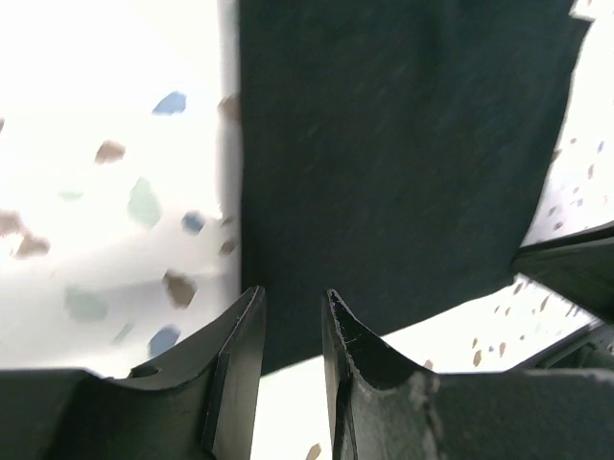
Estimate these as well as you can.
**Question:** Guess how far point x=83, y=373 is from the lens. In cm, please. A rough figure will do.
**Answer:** Looks like 4 cm.

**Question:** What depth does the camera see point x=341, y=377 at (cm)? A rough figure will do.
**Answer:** Depth: 7 cm.

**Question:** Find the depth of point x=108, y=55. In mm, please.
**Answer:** It's roughly 131 mm from the lens.

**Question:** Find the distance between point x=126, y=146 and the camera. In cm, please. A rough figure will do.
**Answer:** Estimated at 14 cm.

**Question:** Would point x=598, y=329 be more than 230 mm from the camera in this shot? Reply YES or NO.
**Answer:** YES

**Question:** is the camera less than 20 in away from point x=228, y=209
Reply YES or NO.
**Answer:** YES

